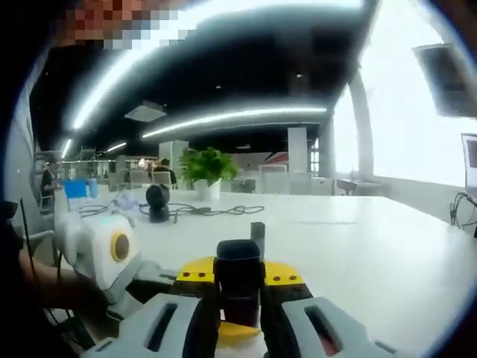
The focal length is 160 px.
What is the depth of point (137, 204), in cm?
65.4
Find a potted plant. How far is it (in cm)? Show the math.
Location: (206, 167)
Opposite edges: (190, 182), (226, 154)
Size in the image = sqrt((226 - 190)^2 + (182 - 154)^2) = 46 px
Physical size ≈ 26.6 cm
Distance = focal length * physical size / size in the image = 160 * 26.6 / 46 = 92.5 cm
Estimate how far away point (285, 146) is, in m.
5.219
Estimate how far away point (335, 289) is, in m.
0.178
